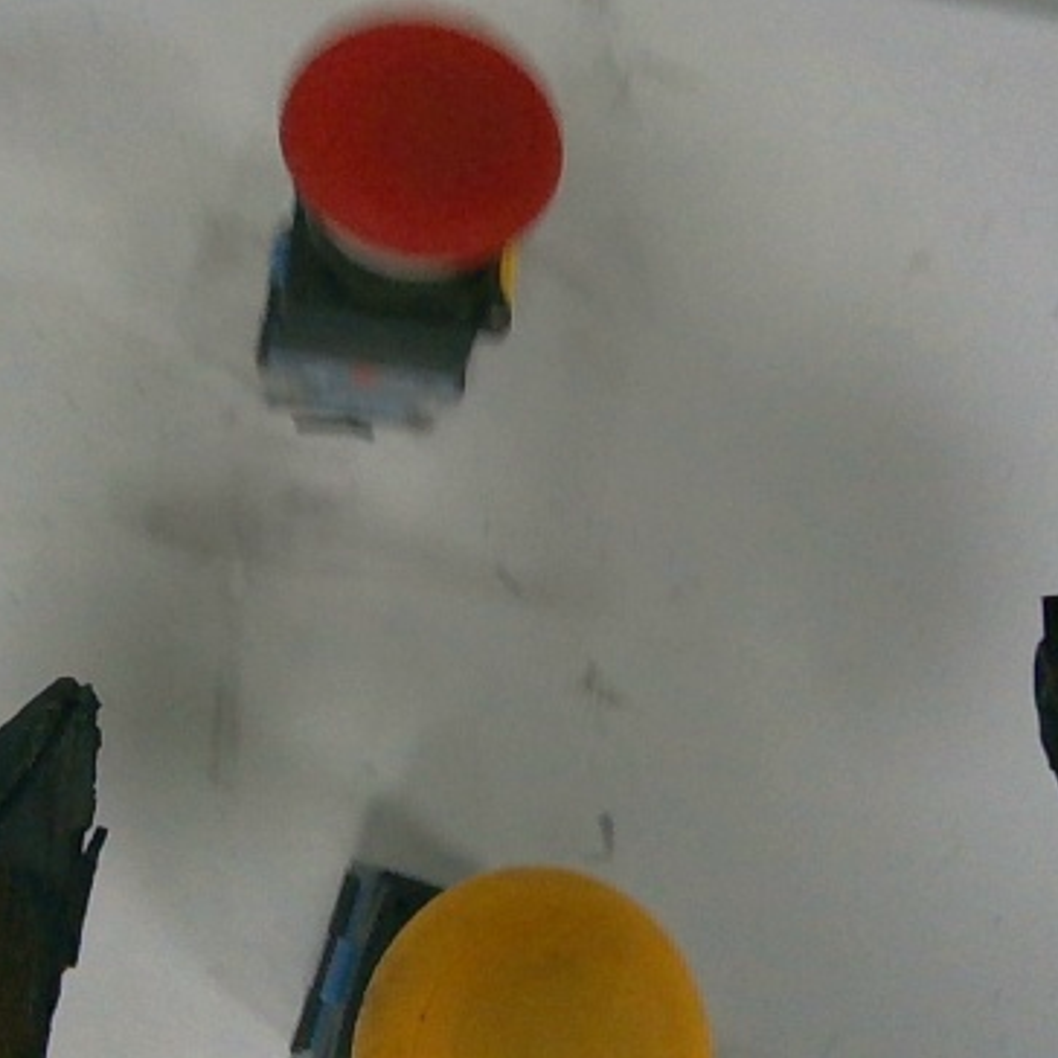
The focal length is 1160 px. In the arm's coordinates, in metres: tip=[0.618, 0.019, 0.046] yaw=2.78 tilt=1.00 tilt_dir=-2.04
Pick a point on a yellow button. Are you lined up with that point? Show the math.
Yellow button: at (518, 992)
Spot straight below the gripper: (368, 831)
Gap right in the image ≈ 0.007 m
Gap up in the image ≈ -0.024 m
Image right, in the arm's axes = (cos(yaw), sin(yaw)) = (cos(2.78), sin(2.78)) = (-0.935, 0.354)
Image up, in the arm's axes = (-sin(yaw), cos(yaw)) = (-0.354, -0.935)
Move = gap right × image right + gap up × image up = 0.007 × (-0.935, 0.354) + (-0.024) × (-0.354, -0.935) = (0.002, 0.025) m
Target = tip + move = (0.618, 0.019) + (0.002, 0.025) = (0.620, 0.044) m
Distance to move = √(0.002² + 0.025²) = 0.025 m
Lined up (within 0.02 m)? 0.025 ≥ 0.02, so no
